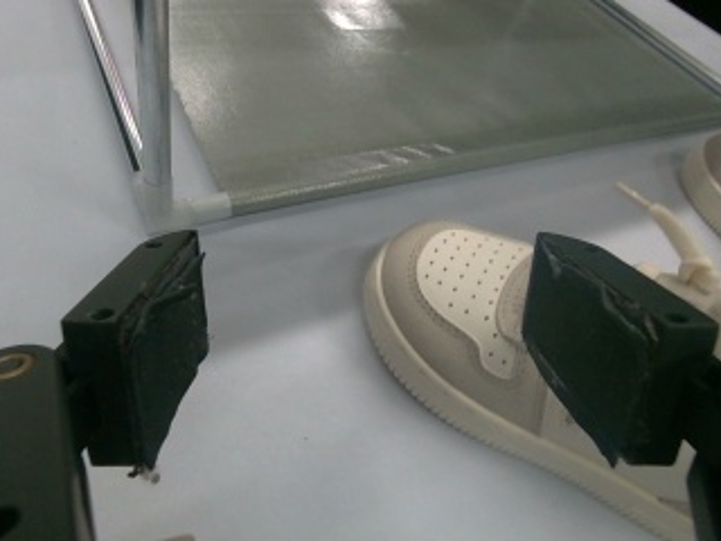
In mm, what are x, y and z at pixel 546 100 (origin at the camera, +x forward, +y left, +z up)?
(350, -130, 120)

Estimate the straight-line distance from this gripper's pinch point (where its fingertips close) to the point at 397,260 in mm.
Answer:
83

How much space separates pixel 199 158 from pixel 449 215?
12.7 cm

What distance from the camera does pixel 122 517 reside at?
5.44 inches

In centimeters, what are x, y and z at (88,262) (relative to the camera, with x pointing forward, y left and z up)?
(18.3, 10.5, 0.3)

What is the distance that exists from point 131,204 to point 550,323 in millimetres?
178

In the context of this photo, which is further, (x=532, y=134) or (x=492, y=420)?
(x=532, y=134)

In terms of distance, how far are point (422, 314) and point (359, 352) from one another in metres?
0.033

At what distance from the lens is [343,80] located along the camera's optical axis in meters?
0.299

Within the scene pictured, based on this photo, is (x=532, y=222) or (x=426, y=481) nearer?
(x=426, y=481)

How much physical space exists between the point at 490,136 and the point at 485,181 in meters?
0.040

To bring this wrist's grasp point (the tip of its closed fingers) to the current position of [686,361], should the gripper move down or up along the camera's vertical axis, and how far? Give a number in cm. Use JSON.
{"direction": "down", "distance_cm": 1.8}

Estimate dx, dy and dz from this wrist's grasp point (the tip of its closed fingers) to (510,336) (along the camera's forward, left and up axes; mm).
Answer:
(53, -49, -26)

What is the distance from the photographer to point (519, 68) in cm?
36.8

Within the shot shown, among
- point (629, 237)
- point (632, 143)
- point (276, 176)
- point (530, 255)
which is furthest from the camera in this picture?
point (632, 143)

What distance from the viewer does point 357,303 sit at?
206 millimetres

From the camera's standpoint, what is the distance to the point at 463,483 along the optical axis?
17.2cm

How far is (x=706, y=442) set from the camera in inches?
2.78

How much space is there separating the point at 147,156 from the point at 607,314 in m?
0.155

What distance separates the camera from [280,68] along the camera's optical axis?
290 mm

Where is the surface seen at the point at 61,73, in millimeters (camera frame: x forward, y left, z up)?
(241, 153, 101)

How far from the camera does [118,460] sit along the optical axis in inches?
2.84

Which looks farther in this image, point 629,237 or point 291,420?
point 629,237

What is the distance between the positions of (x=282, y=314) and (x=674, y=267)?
0.221 m

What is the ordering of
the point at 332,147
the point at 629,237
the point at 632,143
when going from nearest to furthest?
the point at 332,147, the point at 629,237, the point at 632,143

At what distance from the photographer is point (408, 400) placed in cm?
18.5

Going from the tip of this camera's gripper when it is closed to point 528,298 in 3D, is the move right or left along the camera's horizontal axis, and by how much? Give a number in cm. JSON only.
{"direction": "right", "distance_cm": 3.6}
